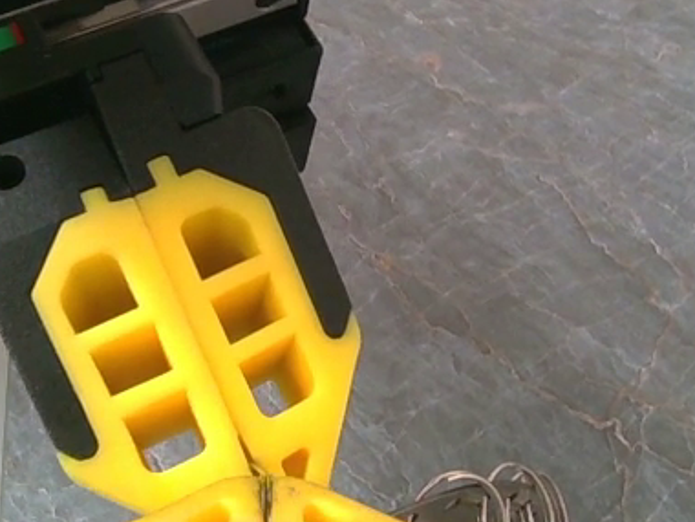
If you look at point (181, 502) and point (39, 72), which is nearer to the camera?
point (181, 502)

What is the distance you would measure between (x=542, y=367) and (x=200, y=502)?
245mm

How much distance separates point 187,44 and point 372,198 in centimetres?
27.5

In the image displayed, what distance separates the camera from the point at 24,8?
10.6 cm

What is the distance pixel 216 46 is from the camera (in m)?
0.140

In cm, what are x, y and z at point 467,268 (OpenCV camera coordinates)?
(5.6, 0.3, 34.7)

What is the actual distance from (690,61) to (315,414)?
41.9cm

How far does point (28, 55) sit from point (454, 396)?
0.231m

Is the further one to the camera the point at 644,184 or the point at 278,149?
the point at 644,184

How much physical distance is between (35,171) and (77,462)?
44 mm

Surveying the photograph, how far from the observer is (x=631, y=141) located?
15.77 inches

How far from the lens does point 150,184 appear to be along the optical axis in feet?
0.355

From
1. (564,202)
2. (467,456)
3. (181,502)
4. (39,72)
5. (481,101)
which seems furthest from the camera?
(481,101)

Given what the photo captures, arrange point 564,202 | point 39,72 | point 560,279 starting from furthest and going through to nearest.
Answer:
point 564,202 → point 560,279 → point 39,72

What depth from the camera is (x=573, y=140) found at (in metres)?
0.406

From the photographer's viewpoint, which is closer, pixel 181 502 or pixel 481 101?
pixel 181 502

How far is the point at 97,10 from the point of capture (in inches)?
4.66

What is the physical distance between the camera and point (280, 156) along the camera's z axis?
0.115m

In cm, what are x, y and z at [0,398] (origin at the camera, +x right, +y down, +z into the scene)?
(-15.9, 6.3, 31.4)

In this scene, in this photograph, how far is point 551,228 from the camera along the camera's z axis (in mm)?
361

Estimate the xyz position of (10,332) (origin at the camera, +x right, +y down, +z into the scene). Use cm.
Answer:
(-4.9, 1.0, 10.0)

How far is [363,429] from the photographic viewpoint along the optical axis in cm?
29.2

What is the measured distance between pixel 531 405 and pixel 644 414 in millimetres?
42
